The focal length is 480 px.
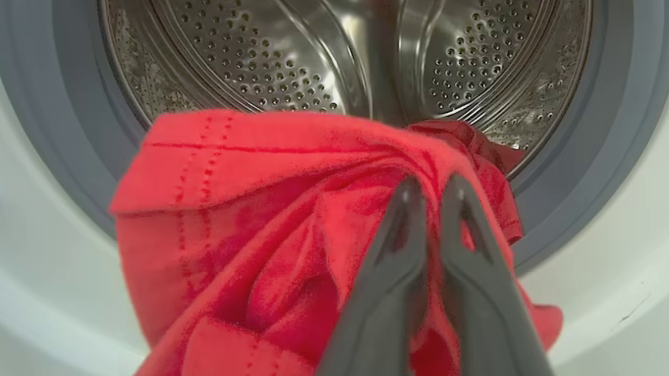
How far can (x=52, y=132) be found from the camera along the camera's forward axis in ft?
0.854

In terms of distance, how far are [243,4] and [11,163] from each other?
372mm

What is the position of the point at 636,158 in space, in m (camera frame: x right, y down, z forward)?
(0.177, -0.016, 0.254)

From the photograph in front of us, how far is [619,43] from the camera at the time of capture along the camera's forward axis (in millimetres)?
228

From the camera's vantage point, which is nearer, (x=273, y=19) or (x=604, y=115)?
(x=604, y=115)

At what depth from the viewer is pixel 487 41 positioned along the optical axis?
1.753 ft

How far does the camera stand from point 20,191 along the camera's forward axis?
283mm

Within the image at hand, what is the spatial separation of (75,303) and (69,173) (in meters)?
0.096

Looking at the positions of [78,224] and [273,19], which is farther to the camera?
[273,19]

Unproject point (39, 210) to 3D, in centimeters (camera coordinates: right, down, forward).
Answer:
(-15.5, 1.1, 28.9)

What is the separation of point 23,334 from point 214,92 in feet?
1.254

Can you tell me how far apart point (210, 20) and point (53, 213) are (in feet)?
1.223

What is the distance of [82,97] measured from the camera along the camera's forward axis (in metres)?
0.264

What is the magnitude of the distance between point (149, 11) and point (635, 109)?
21.03 inches

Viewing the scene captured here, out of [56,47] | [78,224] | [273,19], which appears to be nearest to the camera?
[56,47]

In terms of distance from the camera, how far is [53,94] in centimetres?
25.0

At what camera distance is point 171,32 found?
60.5 centimetres

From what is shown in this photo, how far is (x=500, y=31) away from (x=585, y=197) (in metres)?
0.319

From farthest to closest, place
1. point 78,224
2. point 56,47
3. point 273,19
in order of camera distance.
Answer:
1. point 273,19
2. point 78,224
3. point 56,47

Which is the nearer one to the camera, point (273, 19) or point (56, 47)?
point (56, 47)

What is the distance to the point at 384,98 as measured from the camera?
2.012 ft

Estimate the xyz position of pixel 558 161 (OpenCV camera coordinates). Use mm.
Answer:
(146, -16, 292)

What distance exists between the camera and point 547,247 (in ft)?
0.957
